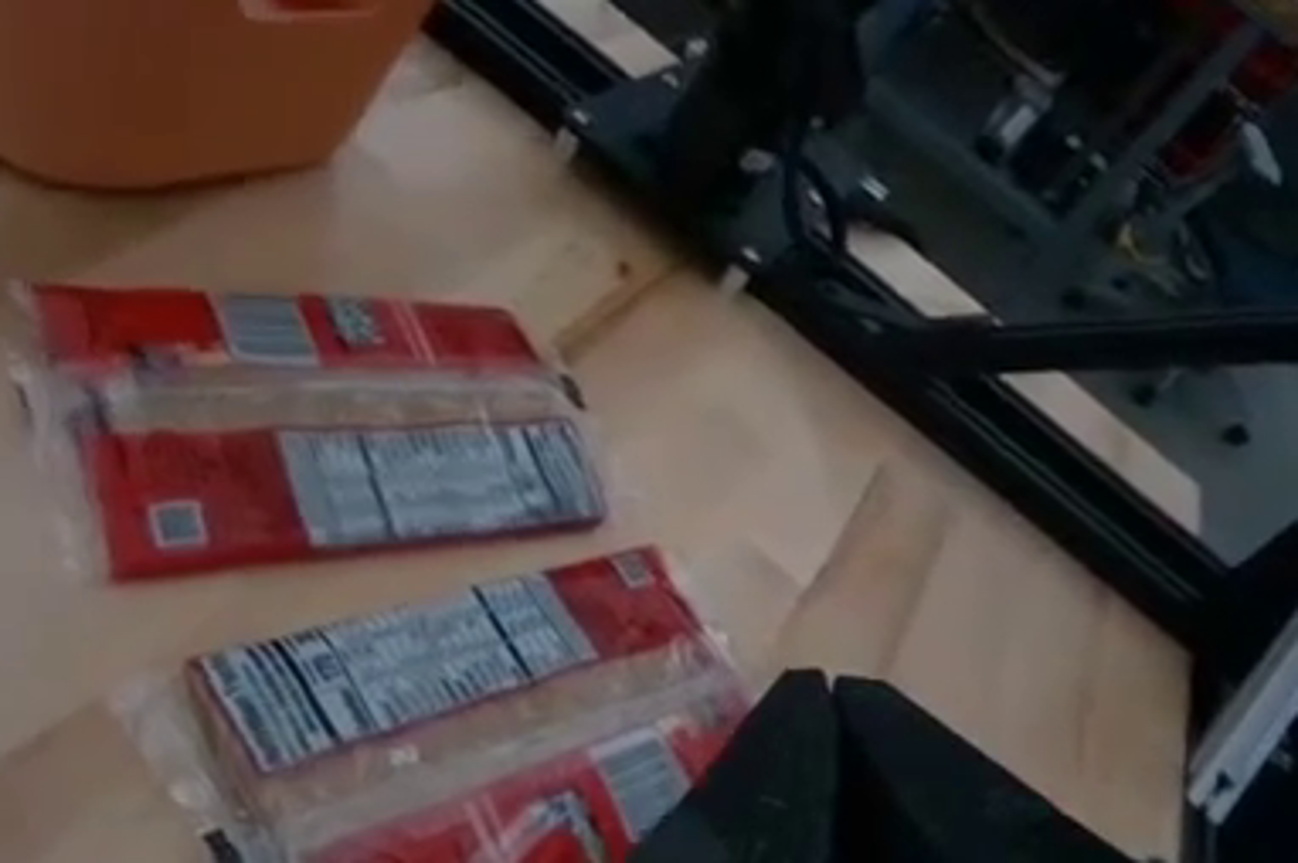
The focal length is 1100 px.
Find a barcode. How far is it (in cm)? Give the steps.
Position in the image: (263, 321)
Endpoints: (222, 329), (307, 329)
Apparent size = 307 - 222 = 85 px
Actual size ~ 2.6 cm
Depth = focal length * actual size / apparent size = 1100 * 2.6 / 85 = 33.6 cm
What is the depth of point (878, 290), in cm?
60.3
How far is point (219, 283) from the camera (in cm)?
37.7
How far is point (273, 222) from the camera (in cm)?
41.1
